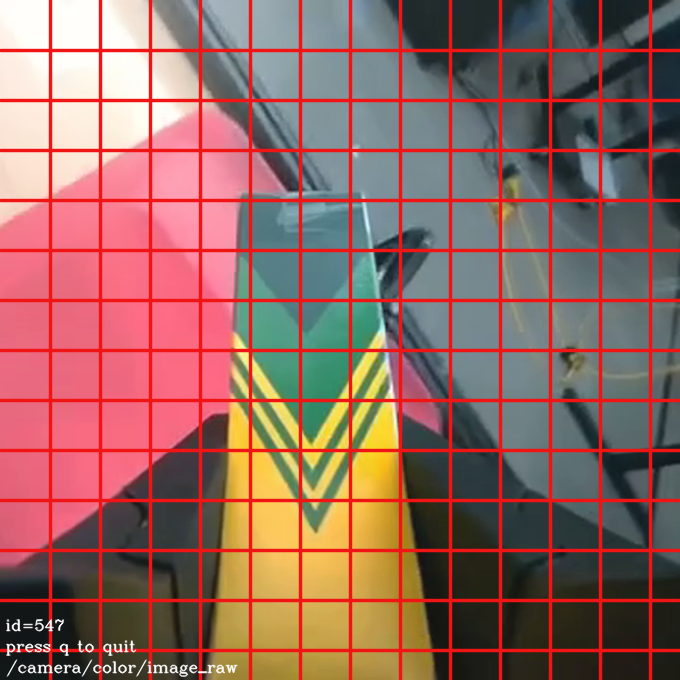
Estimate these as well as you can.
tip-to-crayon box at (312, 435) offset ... 0.002 m left, 0.010 m up, 0.016 m back.
